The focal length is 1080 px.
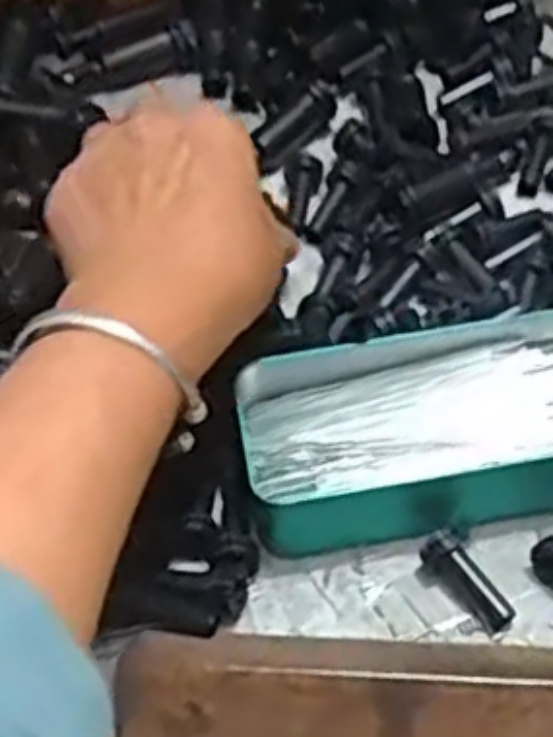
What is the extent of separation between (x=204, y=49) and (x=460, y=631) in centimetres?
34.2

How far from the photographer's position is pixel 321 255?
1.569 ft

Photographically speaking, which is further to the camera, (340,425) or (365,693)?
(340,425)

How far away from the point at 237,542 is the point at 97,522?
110mm

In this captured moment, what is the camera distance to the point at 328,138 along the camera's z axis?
20.86 inches

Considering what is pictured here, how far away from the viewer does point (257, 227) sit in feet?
1.24

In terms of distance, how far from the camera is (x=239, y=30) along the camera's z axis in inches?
22.75

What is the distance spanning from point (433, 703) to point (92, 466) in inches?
5.26

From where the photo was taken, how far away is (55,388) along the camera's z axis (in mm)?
280

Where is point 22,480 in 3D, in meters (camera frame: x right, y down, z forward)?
(-0.060, 0.027, 0.257)

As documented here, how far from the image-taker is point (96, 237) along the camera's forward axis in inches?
14.66

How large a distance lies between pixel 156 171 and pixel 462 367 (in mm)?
133

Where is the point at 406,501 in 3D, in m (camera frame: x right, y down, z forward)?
(0.047, 0.048, 0.387)

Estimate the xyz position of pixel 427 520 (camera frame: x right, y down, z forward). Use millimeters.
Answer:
(55, 56, 388)

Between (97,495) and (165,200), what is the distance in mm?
128

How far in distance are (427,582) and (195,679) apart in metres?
0.09

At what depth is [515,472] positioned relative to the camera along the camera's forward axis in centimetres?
38.3

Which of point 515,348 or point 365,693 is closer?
point 365,693

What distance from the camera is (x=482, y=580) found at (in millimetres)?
365

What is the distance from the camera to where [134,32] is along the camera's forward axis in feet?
1.89
